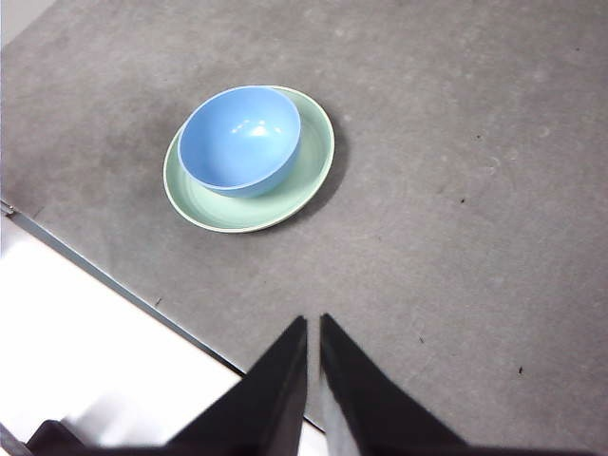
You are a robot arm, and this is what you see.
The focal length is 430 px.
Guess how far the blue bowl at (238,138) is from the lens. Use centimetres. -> Roughly 50.4 centimetres.
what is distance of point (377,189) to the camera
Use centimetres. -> 45.8 centimetres or so.
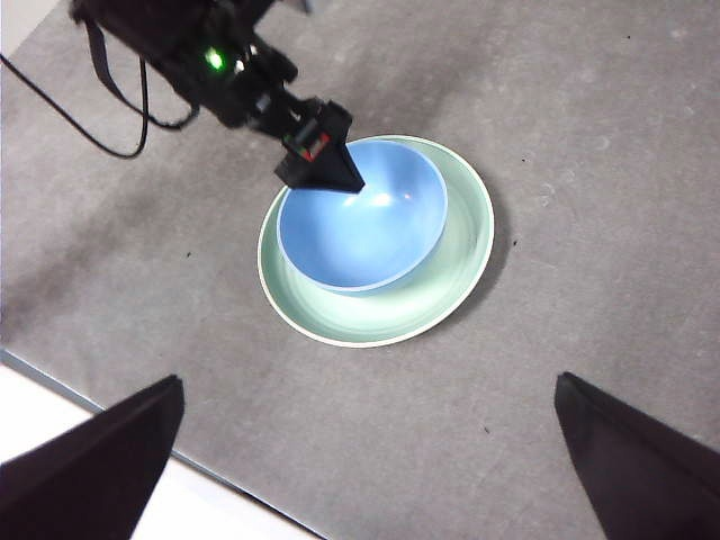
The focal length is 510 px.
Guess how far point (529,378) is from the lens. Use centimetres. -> Roughly 35.9 centimetres.
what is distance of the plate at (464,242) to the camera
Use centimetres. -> 41.8 centimetres or so.
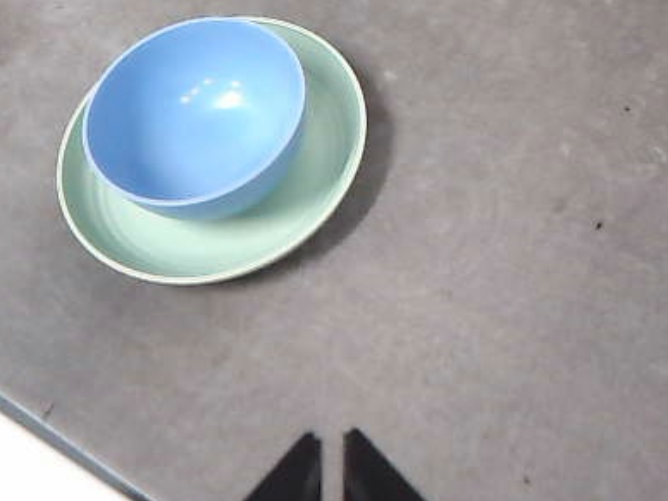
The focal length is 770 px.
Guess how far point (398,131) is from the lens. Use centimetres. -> Roughly 49.1 centimetres.
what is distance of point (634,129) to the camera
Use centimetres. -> 46.1 centimetres or so.
